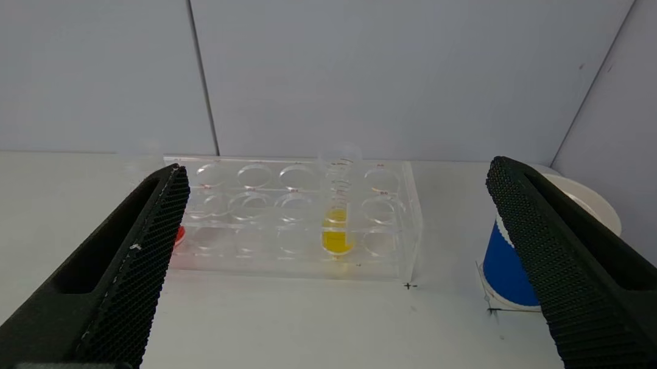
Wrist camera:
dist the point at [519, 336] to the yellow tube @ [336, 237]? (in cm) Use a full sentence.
The point at [519, 336] and the yellow tube @ [336, 237] sit about 16.1 cm from each other.

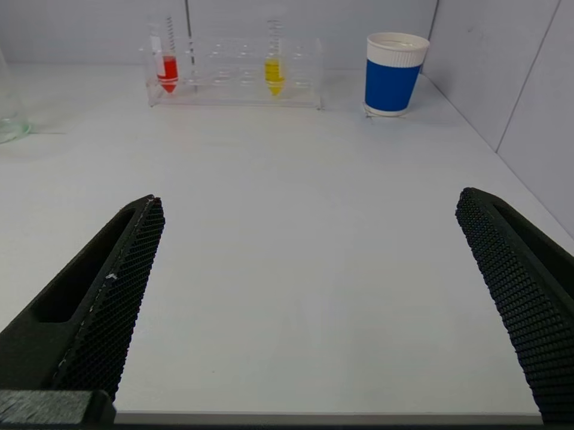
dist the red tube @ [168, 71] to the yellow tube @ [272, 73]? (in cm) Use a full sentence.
The red tube @ [168, 71] and the yellow tube @ [272, 73] sit about 14.0 cm from each other.

